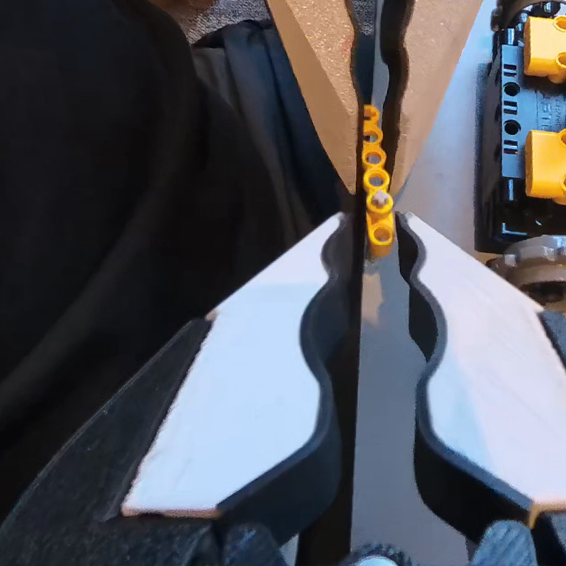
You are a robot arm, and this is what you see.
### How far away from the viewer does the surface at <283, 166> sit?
Roughly 290 mm

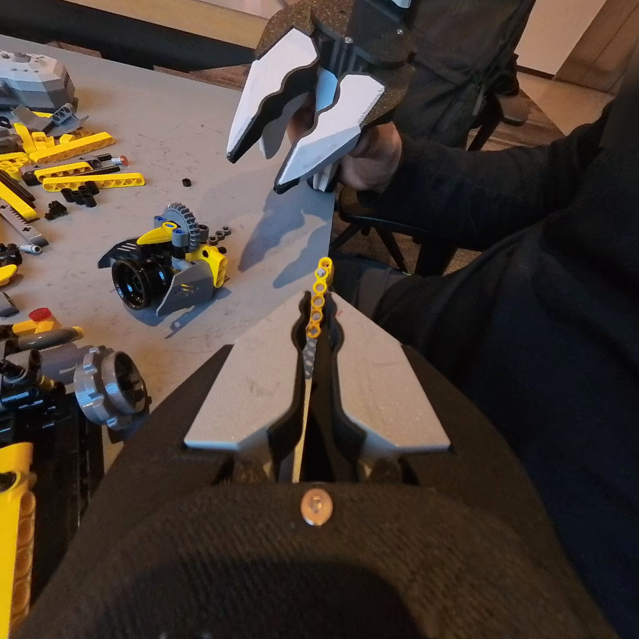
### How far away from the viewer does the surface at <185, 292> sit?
Roughly 161 mm

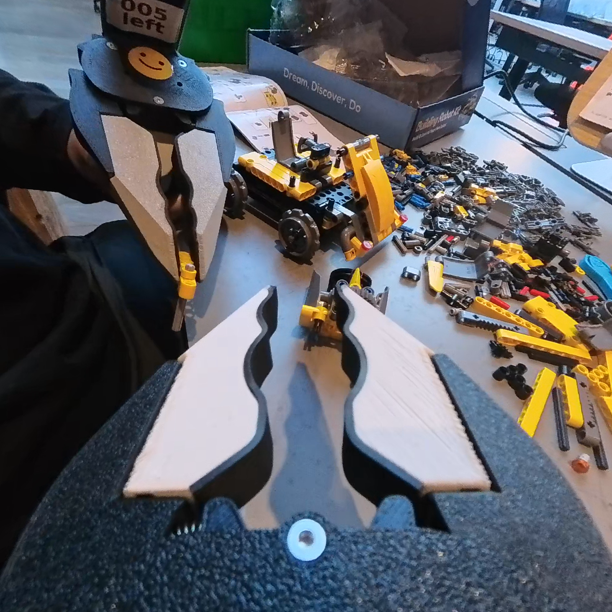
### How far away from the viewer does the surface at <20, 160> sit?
Roughly 285 mm

